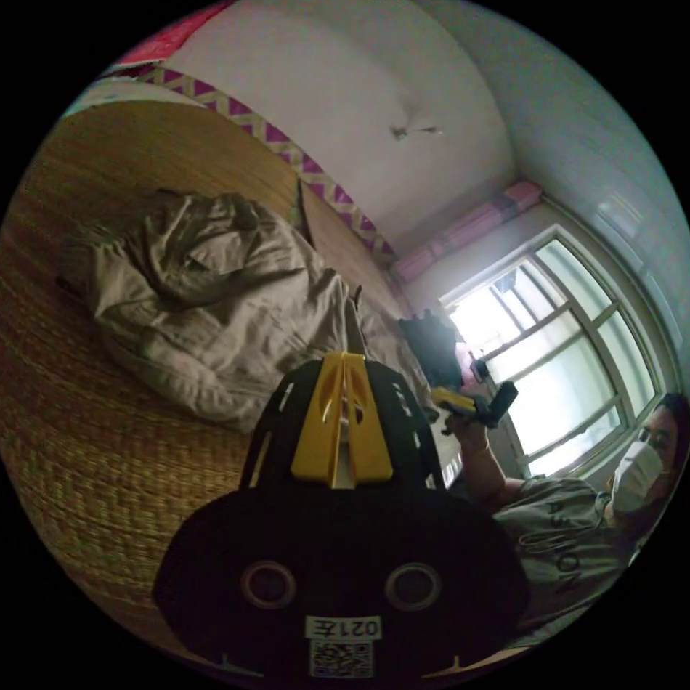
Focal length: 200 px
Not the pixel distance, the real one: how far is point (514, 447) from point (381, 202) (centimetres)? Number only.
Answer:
253.2
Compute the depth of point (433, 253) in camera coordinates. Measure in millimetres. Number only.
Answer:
1965
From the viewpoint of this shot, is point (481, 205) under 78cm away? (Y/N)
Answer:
N
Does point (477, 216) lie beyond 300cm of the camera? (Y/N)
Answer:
N
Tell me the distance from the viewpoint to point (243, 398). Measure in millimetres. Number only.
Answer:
169
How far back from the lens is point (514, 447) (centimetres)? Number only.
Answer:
125.4
